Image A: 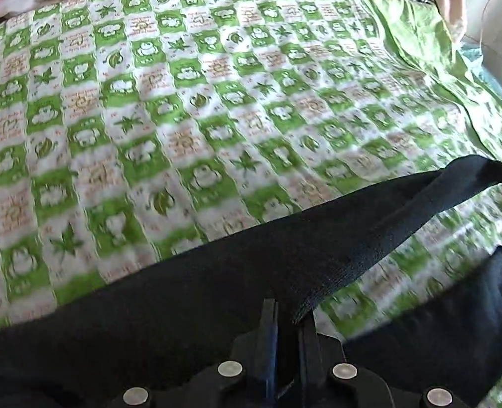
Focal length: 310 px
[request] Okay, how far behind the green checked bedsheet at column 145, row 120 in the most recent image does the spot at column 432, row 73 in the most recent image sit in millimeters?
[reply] It's 231mm farther away.
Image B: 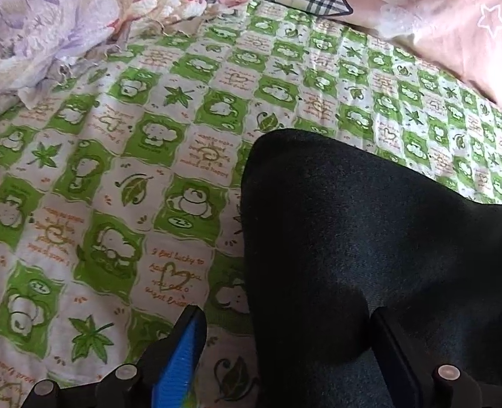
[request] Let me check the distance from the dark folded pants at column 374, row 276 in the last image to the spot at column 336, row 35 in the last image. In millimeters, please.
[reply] About 367mm apart.
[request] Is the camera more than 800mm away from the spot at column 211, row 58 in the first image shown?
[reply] no
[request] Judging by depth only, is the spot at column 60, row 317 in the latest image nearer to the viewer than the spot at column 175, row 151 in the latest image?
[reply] yes
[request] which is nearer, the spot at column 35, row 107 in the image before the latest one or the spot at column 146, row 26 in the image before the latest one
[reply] I'd say the spot at column 35, row 107 in the image before the latest one.
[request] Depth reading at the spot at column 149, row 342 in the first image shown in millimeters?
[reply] I'd estimate 140mm.
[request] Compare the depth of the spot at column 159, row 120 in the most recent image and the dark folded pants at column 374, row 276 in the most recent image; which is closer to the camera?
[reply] That's the dark folded pants at column 374, row 276 in the most recent image.
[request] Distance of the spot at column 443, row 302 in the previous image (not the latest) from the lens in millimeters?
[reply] About 217mm.
